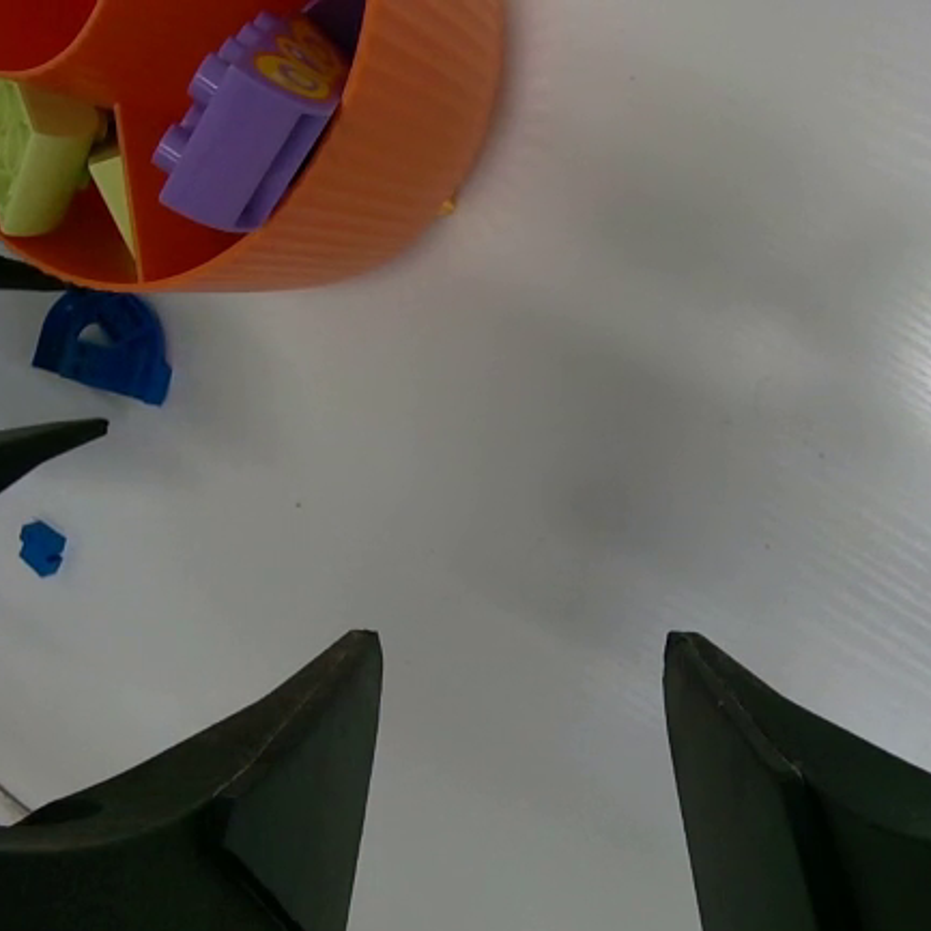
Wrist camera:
[request] Suppose a robot drags the purple lego at <265, 95> a little to the left. Relative to the image, is that toward the centre or away from the centre?
[reply] away from the centre
[request] In standard image coordinates, is the x value of the purple lego at <265, 95> greater than half the image width?
[reply] no
